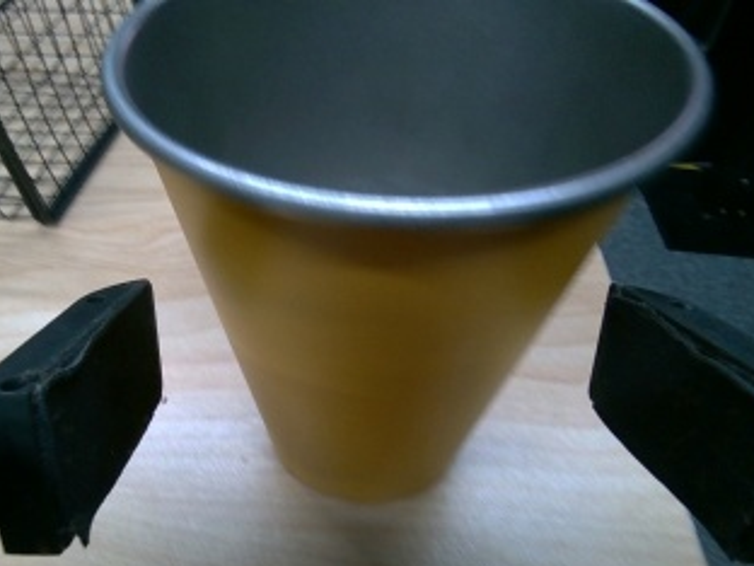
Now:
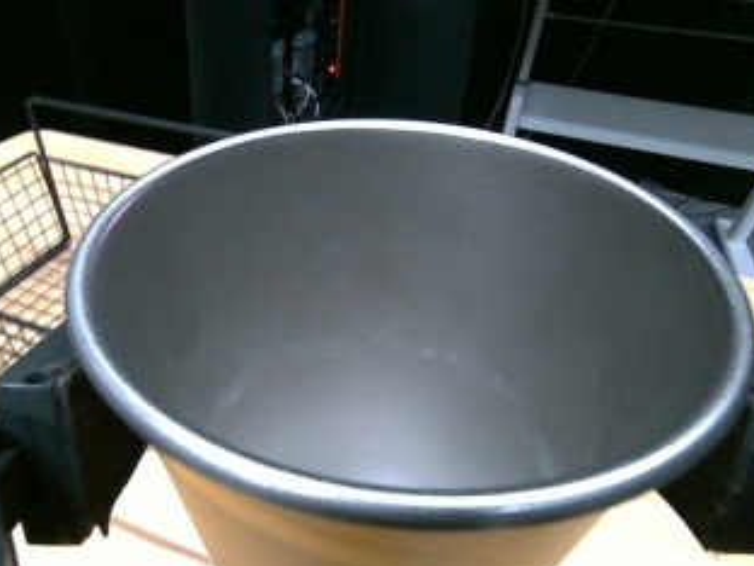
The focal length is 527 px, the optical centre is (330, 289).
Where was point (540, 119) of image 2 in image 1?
out of view
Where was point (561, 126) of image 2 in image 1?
out of view
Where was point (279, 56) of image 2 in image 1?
out of view
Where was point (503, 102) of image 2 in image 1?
out of view
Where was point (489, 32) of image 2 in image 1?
out of view
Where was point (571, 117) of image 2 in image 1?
out of view
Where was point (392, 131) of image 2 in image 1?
out of view
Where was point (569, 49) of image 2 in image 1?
out of view
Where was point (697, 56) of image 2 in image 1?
out of view
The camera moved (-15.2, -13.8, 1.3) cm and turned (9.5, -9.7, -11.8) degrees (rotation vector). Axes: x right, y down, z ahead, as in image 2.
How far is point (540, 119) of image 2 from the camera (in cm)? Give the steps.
Match in image 1: out of view, so can't triangulate
Estimated depth ≈ 160.1 cm
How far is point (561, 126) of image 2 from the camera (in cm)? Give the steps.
Match in image 1: out of view, so can't triangulate
Estimated depth ≈ 158.4 cm
